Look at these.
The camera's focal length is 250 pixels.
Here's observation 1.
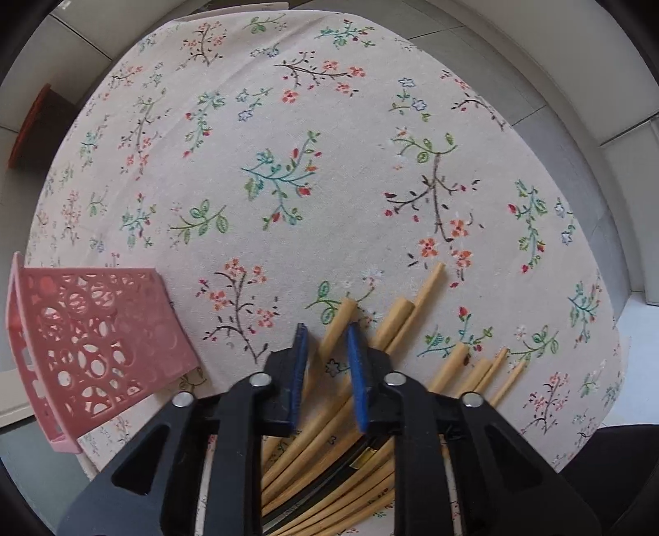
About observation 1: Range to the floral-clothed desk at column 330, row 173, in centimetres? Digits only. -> 12.7
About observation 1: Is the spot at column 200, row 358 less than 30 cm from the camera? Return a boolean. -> True
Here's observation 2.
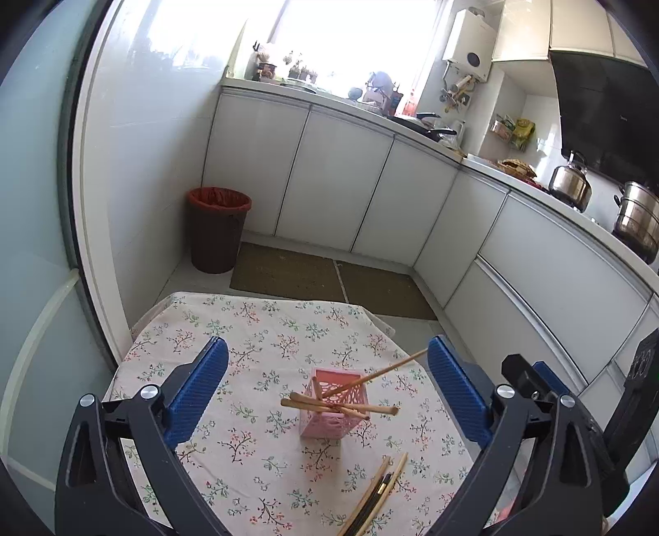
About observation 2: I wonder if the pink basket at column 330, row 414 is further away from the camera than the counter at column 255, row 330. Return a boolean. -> False
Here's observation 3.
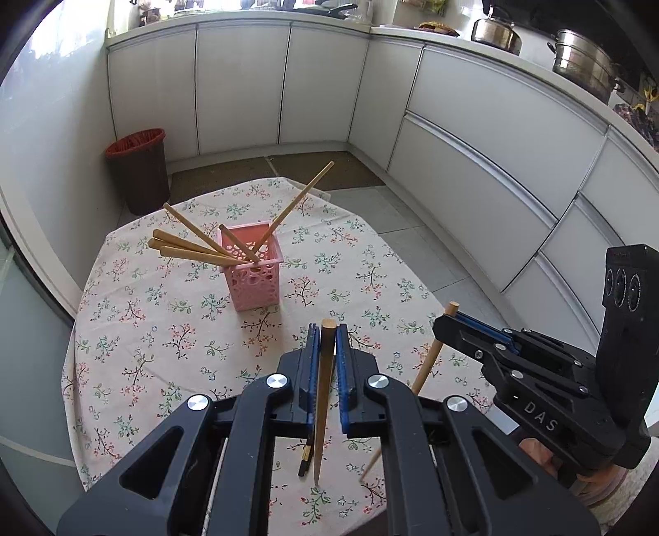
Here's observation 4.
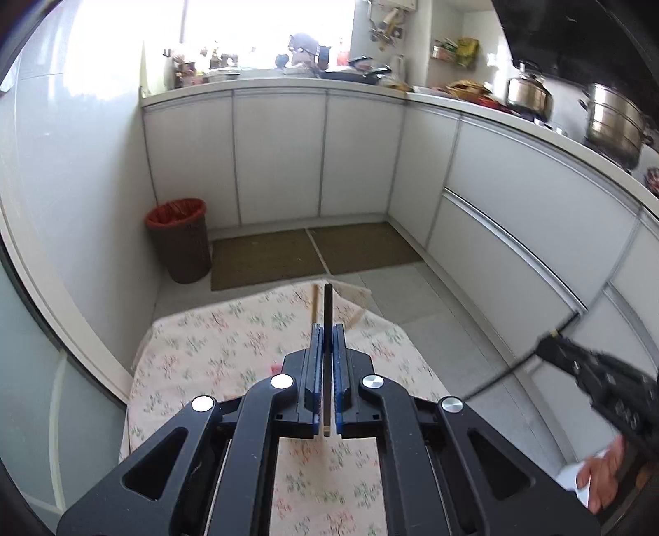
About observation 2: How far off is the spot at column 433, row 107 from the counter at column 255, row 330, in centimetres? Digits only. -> 179.6
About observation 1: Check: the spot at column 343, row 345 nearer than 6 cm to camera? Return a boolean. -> False
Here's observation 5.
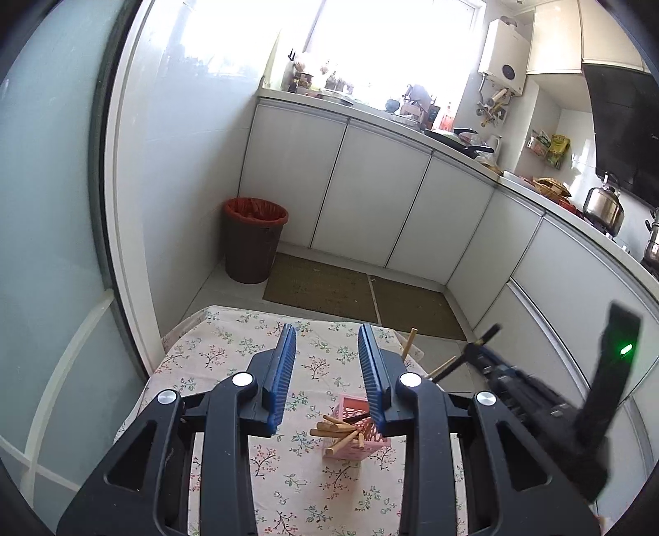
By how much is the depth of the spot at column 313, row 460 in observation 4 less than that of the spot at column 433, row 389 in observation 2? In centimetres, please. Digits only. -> 15.8
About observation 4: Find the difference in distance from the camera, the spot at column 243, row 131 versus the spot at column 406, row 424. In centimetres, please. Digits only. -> 85.4
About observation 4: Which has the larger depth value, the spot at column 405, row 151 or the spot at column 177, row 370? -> spot at column 405, row 151
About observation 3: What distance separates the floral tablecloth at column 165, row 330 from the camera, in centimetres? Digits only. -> 30.6
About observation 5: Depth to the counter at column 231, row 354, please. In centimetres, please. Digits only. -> 44.3
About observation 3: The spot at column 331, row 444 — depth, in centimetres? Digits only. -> 25.1
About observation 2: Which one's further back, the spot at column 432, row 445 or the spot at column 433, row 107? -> spot at column 433, row 107
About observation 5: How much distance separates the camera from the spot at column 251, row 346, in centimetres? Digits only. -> 47.2
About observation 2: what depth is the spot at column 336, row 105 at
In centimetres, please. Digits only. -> 91.4
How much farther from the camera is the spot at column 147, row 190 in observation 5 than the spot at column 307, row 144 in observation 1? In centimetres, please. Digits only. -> 28.4
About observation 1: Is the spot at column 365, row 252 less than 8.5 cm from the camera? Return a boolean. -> False
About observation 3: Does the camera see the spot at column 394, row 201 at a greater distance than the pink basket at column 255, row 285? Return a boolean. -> True
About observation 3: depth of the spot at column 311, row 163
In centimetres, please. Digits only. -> 122.9
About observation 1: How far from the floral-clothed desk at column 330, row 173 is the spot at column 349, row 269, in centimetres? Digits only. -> 5.1
